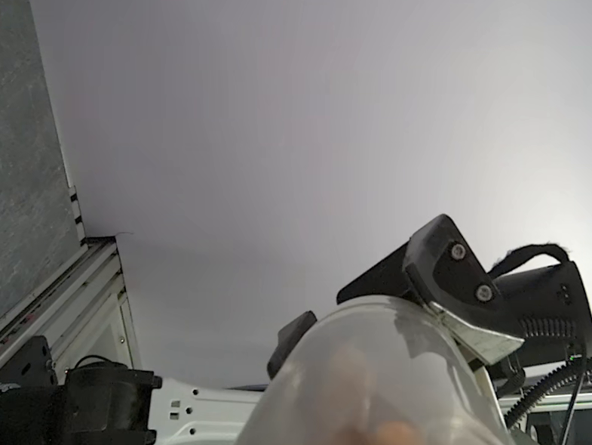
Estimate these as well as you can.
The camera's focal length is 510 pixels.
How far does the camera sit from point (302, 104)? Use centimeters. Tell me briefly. The estimated depth of point (302, 104) from the camera is 69.2 cm.
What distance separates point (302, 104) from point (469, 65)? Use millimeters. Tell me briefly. Between point (302, 104) and point (469, 65), the distance is 230 mm.
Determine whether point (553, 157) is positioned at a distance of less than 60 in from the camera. yes
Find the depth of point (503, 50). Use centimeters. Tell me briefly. Looking through the camera, point (503, 50) is about 64.9 cm away.
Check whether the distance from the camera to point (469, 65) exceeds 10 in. yes
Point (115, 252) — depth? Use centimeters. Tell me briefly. From the viewpoint of this photo, point (115, 252) is 77.6 cm away.
